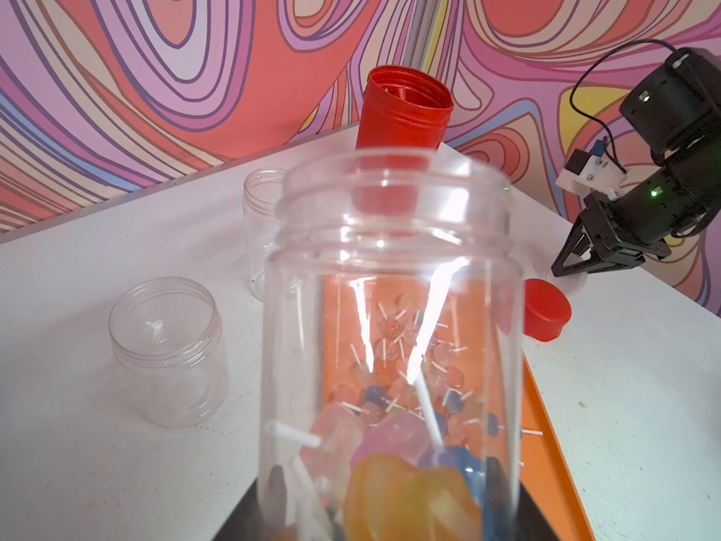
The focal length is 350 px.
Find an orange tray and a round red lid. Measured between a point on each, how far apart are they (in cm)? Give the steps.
Orange tray: at (546, 478), depth ≈ 30.4 cm
Round red lid: at (546, 305), depth ≈ 40.6 cm
Gap in the image plane ≈ 14.8 cm
Depth gap = 40.6 - 30.4 = 10.2 cm
Total distance = √(gap in the image plane² + depth gap²) = √(14.8² + 10.2²) = 18.0 cm
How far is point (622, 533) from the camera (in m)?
0.293
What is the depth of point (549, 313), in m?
0.399
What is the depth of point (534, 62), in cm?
58.6
